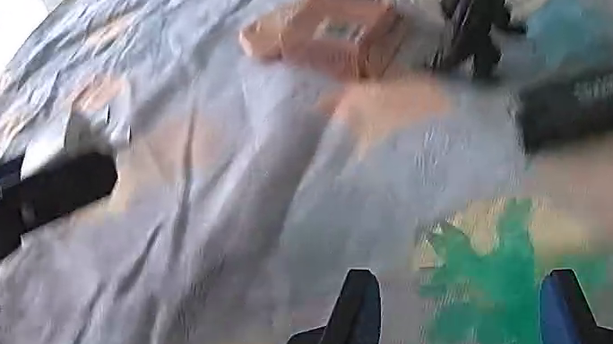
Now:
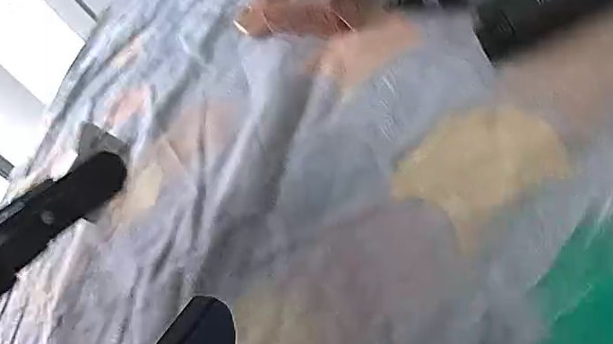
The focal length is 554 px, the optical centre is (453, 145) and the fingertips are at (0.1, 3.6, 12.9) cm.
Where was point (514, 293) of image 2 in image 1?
out of view
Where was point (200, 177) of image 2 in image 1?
[183, 196]
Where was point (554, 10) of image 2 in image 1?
[595, 114]
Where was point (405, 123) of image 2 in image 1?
[430, 194]
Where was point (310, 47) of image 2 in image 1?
[324, 86]
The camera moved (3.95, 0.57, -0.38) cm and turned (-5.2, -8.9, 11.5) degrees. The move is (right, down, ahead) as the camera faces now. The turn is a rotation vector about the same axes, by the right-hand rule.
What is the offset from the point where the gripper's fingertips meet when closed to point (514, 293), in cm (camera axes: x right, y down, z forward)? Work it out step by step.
In image 1: out of view, so can't triangulate
Depth by eye ≈ 13.8 cm
Right of the camera = (x - centre x) · depth / focal length = (514 - 453) · 13.8 / 554 = 1.5 cm
Down from the camera = (y - centre y) · depth / focal length = (293 - 145) · 13.8 / 554 = 3.7 cm
Offset = (right, down, depth) - fingertips = (1.5, 3.7, 13.8) - (0.1, 3.6, 12.9) = (1.4, 0.1, 0.9) cm
Is that point where the fingertips would close? maybe
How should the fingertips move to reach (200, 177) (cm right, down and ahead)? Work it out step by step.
In image 1: (183, 196)
Lens distortion: significant, but it mostly cancels in the depth
Without the rotation = (183, 196) rotated by (5.2, 8.9, -11.5) degrees = (293, 185)
Shift in x = 293 - 200 = 93 px
Pixels from centre = 293 - 453 = -160 px
Depth = (focal length · move right - pixels from centre · move ahead) / shift = (554 · 3.95 - (-160) · (-0.38)) / 93 = (2188.3 - 60.8) / 93 = 2127.5 / 93 = 22.9 cm
Right of the camera ≈ -11.3 cm
Down from the camera ≈ 1.4 cm
Offset = (right, down, depth) - fingertips = (-11.3, 1.4, 22.9) - (0.1, 3.6, 12.9) = (-11.4, -2.2, 10.0) cm
Is that point where the fingertips would close? no
